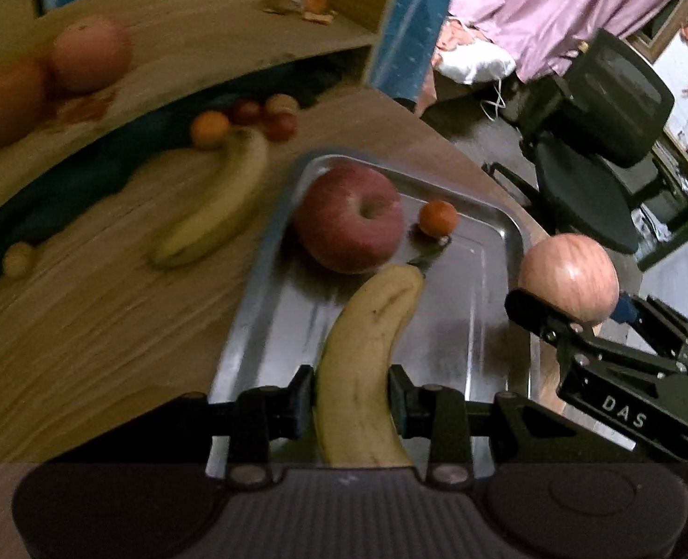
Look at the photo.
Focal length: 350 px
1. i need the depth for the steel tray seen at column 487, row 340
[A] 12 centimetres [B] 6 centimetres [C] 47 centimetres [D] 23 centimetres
D
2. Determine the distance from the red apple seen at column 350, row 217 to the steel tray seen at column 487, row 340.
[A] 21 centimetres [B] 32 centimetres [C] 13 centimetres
C
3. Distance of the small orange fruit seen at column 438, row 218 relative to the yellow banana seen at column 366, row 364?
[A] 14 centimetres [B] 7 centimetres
A
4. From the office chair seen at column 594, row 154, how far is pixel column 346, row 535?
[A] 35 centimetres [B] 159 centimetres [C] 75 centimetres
B
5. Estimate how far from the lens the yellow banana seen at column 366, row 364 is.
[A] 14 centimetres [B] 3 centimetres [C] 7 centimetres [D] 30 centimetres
A
